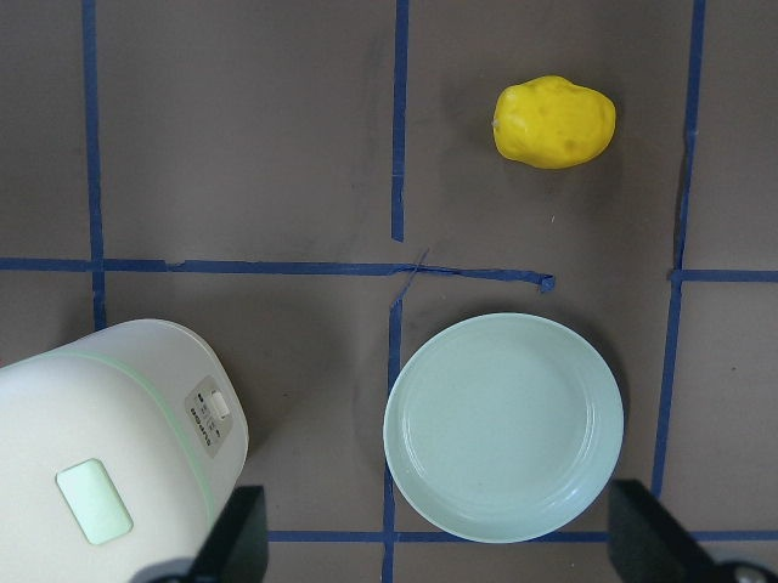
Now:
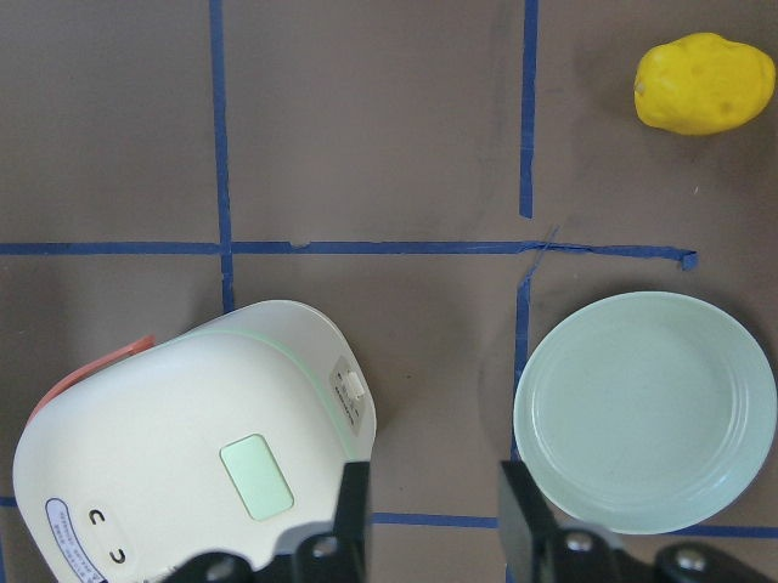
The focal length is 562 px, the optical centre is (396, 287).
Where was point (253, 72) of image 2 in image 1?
[126, 89]
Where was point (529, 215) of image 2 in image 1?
[400, 239]
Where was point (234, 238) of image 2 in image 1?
[106, 256]
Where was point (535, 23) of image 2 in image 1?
[404, 57]
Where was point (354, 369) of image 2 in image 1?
[222, 389]
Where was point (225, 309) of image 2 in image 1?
[96, 327]
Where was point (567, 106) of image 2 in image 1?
[434, 137]
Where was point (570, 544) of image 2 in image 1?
on the gripper
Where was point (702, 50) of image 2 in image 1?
[548, 92]
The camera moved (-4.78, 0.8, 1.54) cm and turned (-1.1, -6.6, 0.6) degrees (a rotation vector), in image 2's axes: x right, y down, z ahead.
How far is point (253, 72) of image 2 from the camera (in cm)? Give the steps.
Match in image 1: (126, 89)
Lens distortion: small
Without the rotation = (126, 89) rotated by (1.1, 6.6, -0.6) degrees = (198, 89)
Parallax in x = 198 - 253 = -55 px
Pixels from centre = 198 - 396 = -198 px
Depth = (focal length * move right - pixels from centre * move ahead) / parallax = (562 * (-4.78) - (-198) * 1.54) / (-55) = (-2686.36 - (-304.92)) / (-55) = -2381.44 / (-55) = 43.3 cm
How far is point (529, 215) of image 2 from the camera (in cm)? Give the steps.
Match in image 1: (400, 239)
Lens distortion: small
Without the rotation = (400, 239) rotated by (1.1, 6.6, -0.6) degrees = (465, 227)
Parallax in x = 465 - 529 = -64 px
Pixels from centre = 465 - 396 = 69 px
Depth = (focal length * move right - pixels from centre * move ahead) / parallax = (562 * (-4.78) - 69 * 1.54) / (-64) = (-2686.36 - 106.26) / (-64) = -2792.62 / (-64) = 43.6 cm
